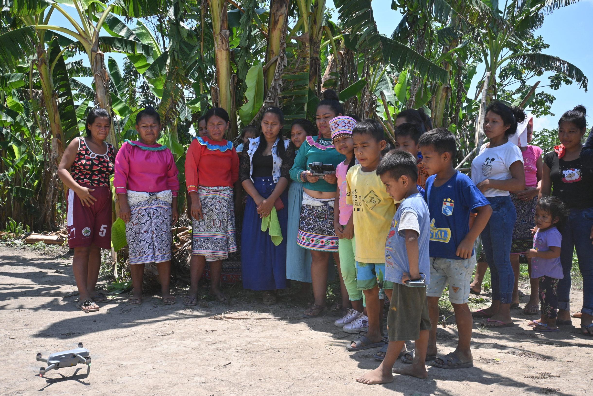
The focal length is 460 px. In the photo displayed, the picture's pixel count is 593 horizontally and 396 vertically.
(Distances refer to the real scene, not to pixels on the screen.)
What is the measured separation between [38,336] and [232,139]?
8.93ft

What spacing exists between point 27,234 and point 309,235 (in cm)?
749

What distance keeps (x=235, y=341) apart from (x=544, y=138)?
45.2 feet

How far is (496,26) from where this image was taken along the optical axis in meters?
6.12

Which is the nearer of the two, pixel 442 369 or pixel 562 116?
pixel 442 369

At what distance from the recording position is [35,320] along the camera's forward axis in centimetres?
385

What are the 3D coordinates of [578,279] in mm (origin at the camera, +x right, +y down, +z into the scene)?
(3526, 1022, 5791)

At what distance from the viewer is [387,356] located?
2.60 meters

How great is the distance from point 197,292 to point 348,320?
1602mm

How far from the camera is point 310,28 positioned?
5.26 meters

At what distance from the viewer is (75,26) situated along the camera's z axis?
5.96 meters

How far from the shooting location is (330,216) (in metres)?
3.97

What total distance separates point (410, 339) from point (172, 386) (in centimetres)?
134

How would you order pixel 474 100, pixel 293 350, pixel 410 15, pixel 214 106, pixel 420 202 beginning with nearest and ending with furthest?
pixel 420 202 < pixel 293 350 < pixel 214 106 < pixel 410 15 < pixel 474 100

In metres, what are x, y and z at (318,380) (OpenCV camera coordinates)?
(0.13, 1.04, 2.63)

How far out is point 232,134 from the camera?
5196 mm

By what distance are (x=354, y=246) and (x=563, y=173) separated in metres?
1.95

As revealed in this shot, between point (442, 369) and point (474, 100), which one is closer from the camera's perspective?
point (442, 369)

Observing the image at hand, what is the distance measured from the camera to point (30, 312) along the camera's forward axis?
410cm

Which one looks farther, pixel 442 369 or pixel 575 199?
pixel 575 199

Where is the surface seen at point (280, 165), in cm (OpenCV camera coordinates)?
(-16, -31, 438)

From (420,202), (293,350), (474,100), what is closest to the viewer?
(420,202)

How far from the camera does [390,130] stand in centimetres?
647
